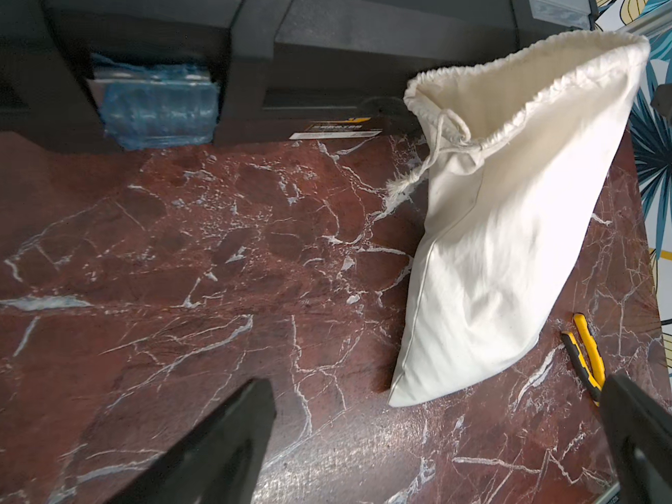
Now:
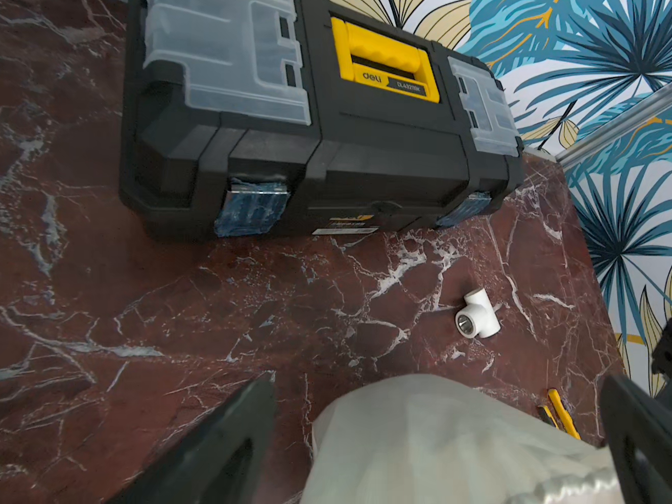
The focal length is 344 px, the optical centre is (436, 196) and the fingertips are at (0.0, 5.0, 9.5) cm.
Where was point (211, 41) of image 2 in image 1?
out of view
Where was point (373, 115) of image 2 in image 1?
out of view
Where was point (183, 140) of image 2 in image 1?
out of view
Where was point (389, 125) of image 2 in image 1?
out of view
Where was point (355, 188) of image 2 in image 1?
[339, 76]
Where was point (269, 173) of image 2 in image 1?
[167, 46]
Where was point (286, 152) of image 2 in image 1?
[183, 1]
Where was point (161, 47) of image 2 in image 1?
out of view
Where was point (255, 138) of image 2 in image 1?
out of view
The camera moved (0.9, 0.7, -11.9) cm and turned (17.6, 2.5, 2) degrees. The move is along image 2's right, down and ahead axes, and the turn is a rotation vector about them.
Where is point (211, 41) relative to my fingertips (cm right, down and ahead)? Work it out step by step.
Match in image 1: out of view, so can't triangulate
Estimated depth ≈ 24.5 cm
Right of the camera ≈ -16.1 cm
Down from the camera ≈ -10.3 cm
From the fingertips = (right, down, depth) − fingertips = (-16.1, -10.3, 24.5) − (0.0, 5.0, 9.5) = (-16.1, -15.3, 15.0) cm
Is that point where the fingertips would close? no
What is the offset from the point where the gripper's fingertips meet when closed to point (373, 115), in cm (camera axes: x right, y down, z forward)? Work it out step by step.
Match in image 1: out of view, so can't triangulate
Estimated depth ≈ 31.8 cm
Right of the camera ≈ -5.8 cm
Down from the camera ≈ -7.0 cm
From the fingertips = (right, down, depth) − fingertips = (-5.8, -7.0, 31.8) − (0.0, 5.0, 9.5) = (-5.8, -12.0, 22.3) cm
Is that point where the fingertips would close? no
